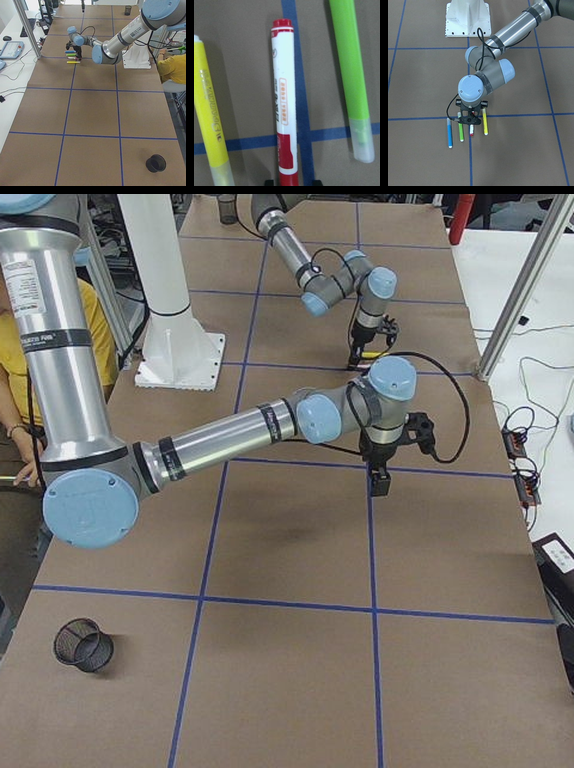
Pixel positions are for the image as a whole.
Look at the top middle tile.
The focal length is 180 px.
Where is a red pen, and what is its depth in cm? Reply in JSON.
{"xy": [284, 116], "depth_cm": 13.0}
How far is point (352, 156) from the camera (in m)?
0.153
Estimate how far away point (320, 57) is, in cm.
13.7
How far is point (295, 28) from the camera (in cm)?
13.3
